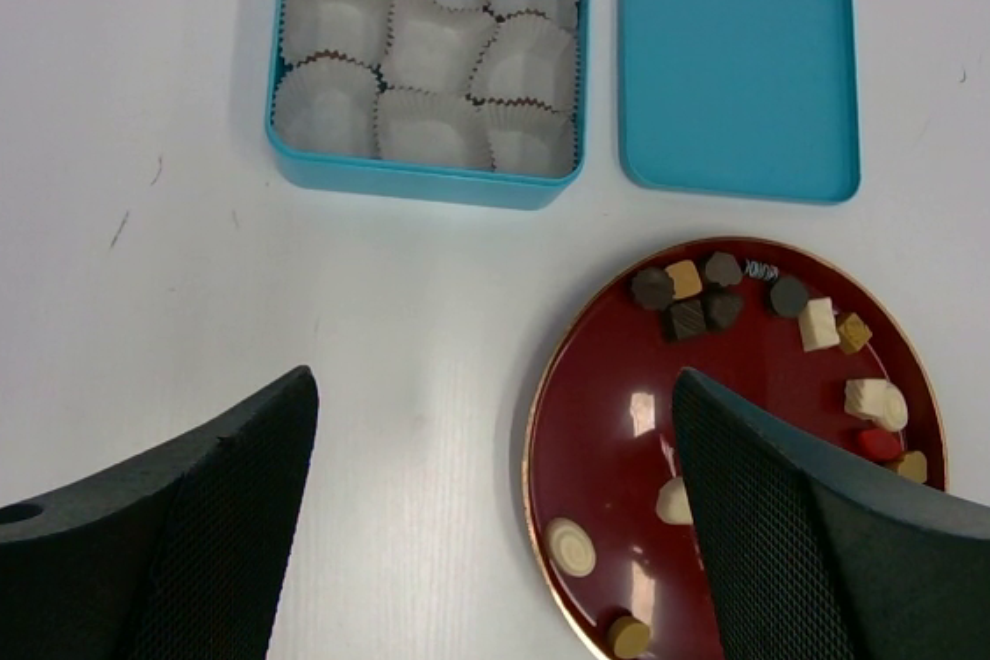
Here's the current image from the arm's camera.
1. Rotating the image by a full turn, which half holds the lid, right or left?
right
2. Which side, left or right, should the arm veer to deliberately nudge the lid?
right
